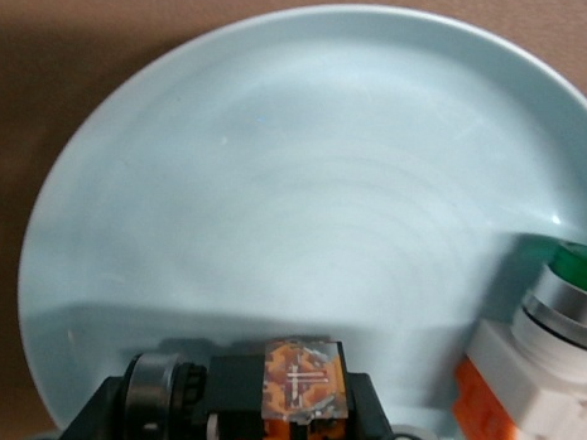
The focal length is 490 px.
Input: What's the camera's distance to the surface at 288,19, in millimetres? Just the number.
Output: 117
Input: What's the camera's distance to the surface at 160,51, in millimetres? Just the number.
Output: 132
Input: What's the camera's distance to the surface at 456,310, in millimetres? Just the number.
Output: 163
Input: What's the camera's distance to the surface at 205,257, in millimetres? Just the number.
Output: 152
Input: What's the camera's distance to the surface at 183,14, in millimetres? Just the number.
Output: 129
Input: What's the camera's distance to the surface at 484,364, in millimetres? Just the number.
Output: 157
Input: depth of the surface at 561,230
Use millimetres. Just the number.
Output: 154
